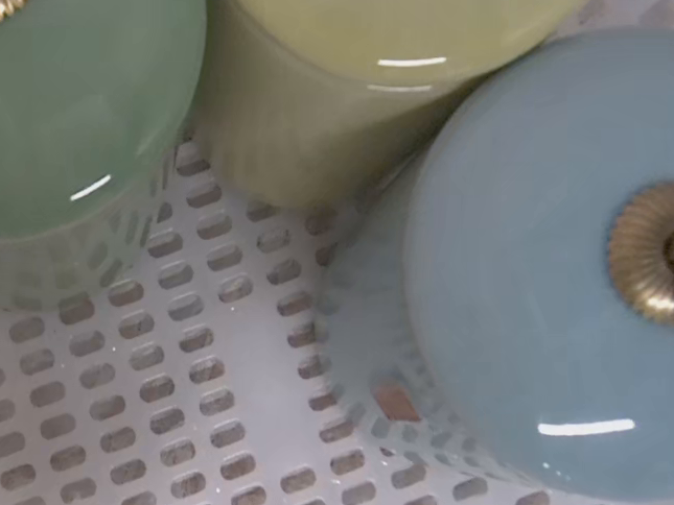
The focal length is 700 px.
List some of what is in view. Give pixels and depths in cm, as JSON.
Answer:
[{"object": "blue canister", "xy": [630, 271], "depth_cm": 13.6}]

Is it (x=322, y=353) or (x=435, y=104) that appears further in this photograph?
(x=322, y=353)

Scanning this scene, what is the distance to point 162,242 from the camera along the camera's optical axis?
0.204 meters

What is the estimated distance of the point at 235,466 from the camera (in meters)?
0.200

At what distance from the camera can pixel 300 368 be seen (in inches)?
8.16

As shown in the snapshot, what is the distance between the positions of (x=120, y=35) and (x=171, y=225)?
8.8cm

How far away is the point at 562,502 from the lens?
0.730 ft

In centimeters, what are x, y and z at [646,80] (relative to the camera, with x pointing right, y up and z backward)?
(5.0, 2.6, -14.8)

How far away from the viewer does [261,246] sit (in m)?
0.211

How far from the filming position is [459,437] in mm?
144

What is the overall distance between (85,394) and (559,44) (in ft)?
0.443

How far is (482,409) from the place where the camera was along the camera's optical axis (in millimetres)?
133

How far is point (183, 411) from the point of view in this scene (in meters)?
0.195

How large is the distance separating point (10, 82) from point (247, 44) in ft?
0.151

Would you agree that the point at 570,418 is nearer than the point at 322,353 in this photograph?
Yes

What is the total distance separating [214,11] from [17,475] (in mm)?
126

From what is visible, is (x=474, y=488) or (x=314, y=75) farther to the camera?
(x=474, y=488)

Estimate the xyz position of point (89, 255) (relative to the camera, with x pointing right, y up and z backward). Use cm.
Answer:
(-5.4, 0.0, -14.7)
